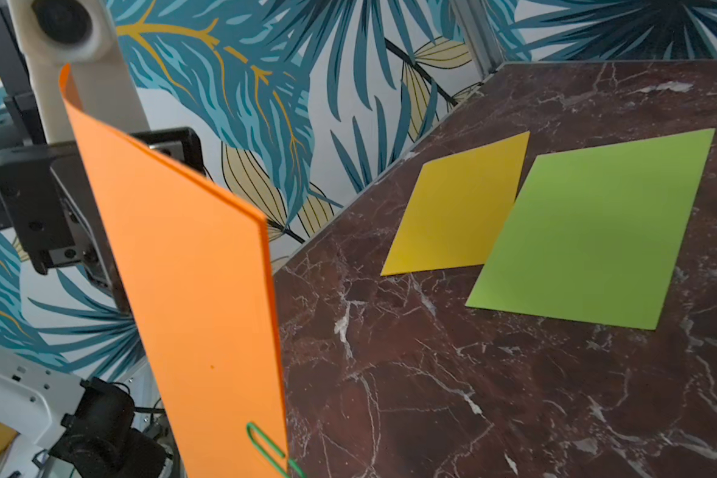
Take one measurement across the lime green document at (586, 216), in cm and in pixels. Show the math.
True size: about 15.7 cm
Edges: (518, 196), (680, 244)
Size in pixels = sqrt((680 - 518)^2 + (244 - 196)^2) = 169 px
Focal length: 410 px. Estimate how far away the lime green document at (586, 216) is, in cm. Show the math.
Depth = focal length * true size / size in pixels = 410 * 15.7 / 169 = 38.1 cm
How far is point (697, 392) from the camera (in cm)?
25.9
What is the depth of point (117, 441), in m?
0.465
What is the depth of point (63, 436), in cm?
43.7
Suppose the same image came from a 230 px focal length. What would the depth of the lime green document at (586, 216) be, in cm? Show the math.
Depth = focal length * true size / size in pixels = 230 * 15.7 / 169 = 21.4 cm
